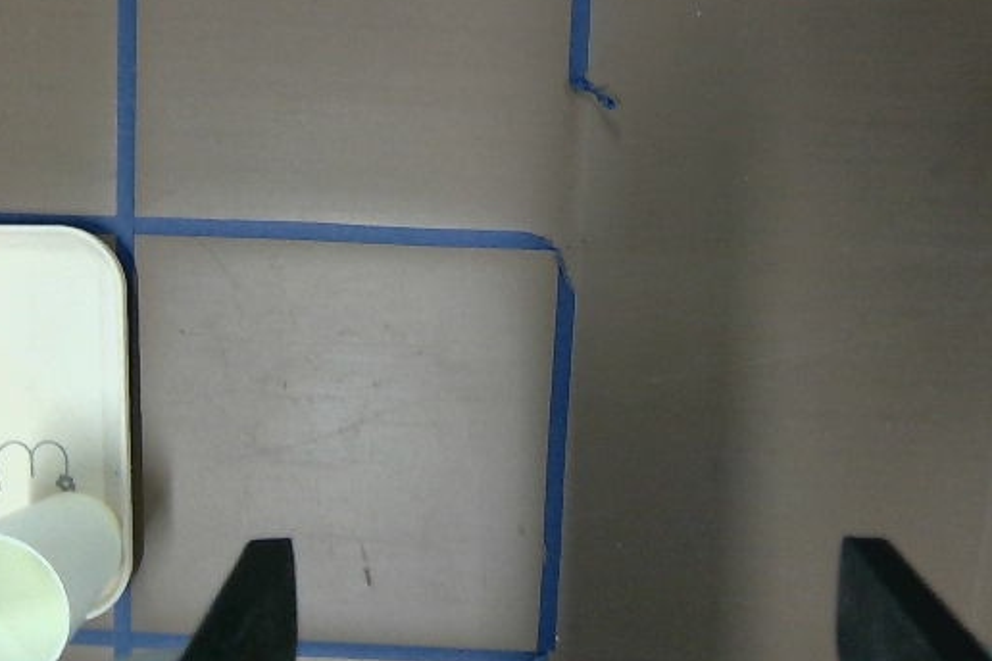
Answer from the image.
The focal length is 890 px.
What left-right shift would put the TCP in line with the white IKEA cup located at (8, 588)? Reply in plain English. It's 28.5 cm to the left.
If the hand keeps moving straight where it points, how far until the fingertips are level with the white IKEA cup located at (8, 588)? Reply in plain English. 30.3 cm forward.
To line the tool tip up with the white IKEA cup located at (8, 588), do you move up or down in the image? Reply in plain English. Move the hand down.
